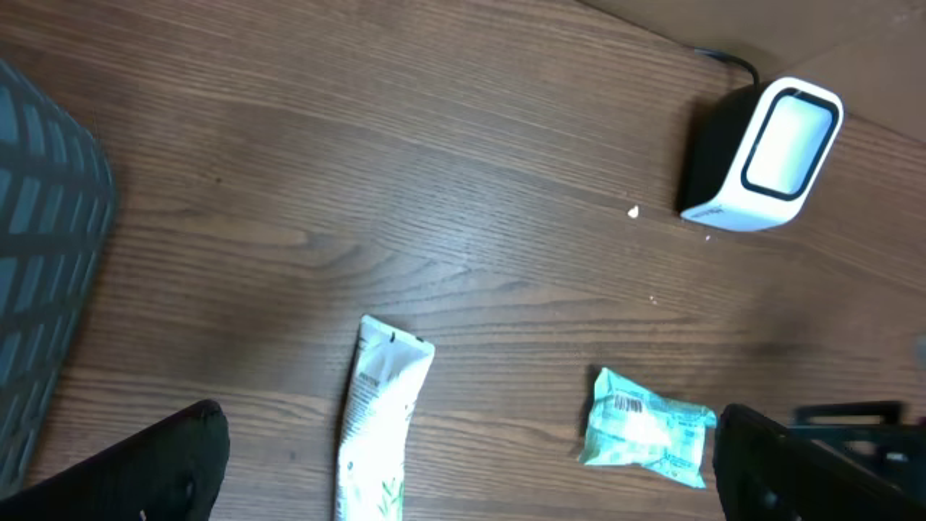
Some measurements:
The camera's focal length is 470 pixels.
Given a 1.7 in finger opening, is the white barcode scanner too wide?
Yes.
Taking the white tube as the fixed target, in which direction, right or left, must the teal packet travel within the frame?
Left.
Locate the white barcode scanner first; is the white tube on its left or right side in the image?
Left.
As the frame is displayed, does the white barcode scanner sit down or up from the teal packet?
Up.
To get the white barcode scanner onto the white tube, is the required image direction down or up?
Down.
